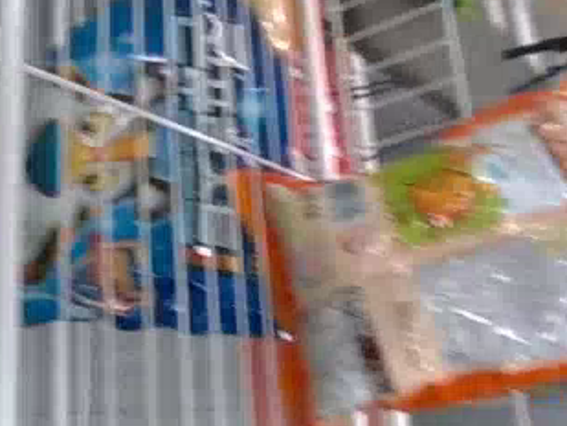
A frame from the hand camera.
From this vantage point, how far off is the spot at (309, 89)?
50.2 centimeters
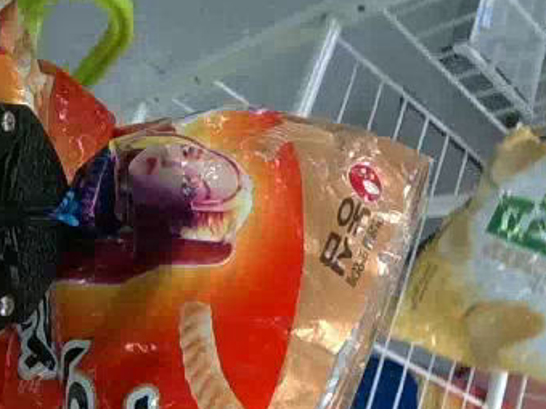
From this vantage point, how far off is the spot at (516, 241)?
39.8 centimeters
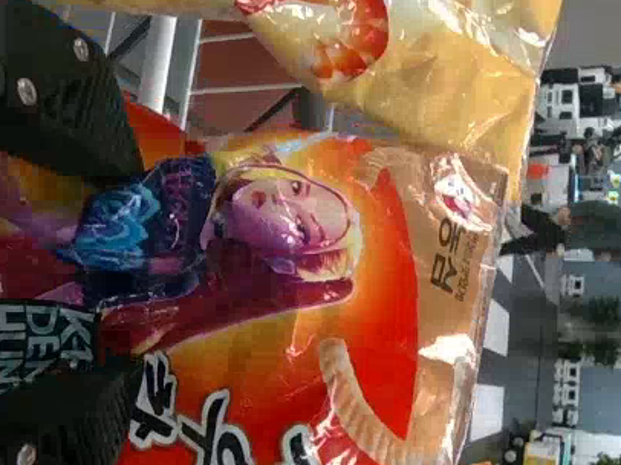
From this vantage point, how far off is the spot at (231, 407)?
14.5 centimeters
